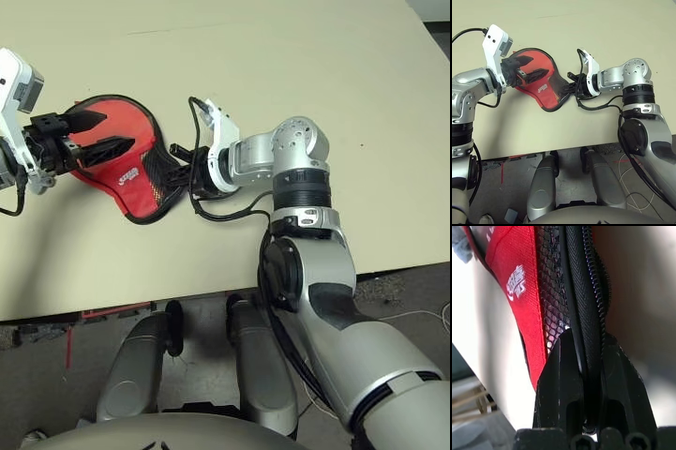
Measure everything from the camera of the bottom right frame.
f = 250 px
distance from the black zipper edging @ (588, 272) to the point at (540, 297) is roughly 47 millimetres
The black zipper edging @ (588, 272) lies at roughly 90 millimetres from the camera.
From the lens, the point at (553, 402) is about 81 millimetres away.
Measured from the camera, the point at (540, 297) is 132 millimetres away.
